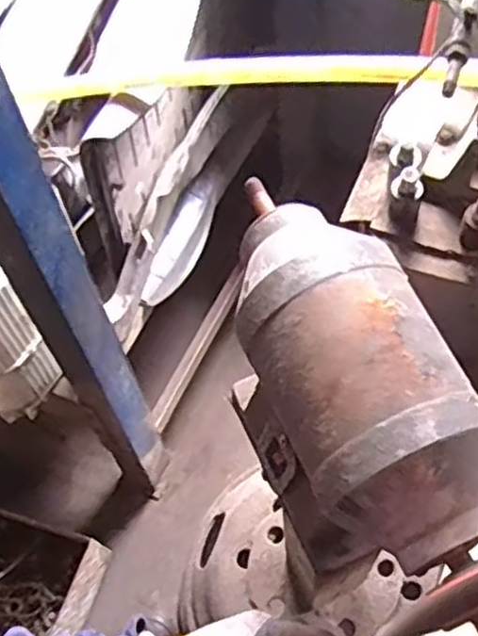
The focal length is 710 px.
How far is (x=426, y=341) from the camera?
0.446 m

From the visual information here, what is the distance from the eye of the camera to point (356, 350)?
0.433 meters

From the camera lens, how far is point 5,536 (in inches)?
59.39

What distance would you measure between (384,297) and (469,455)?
0.377 ft

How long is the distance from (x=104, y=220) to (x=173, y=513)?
0.654 metres

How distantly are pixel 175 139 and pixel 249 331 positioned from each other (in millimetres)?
996

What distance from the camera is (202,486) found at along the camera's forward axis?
1.547 meters

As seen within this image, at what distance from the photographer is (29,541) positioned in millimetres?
1496

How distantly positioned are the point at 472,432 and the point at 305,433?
0.340 feet

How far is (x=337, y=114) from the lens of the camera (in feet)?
5.901

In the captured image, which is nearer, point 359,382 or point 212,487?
point 359,382

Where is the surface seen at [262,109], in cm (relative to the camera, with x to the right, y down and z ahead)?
(5.6, -40.8, 154.0)

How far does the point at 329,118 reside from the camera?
5.910 ft

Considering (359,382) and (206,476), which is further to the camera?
(206,476)

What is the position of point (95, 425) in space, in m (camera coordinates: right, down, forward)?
(-0.261, 0.208, 1.333)

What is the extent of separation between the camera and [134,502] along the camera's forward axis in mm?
1561

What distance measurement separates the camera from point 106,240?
129.7cm

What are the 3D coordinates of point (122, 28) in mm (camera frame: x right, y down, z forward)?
(-207, -517, 1452)

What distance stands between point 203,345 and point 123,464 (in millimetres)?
308

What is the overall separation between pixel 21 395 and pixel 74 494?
43.6 cm
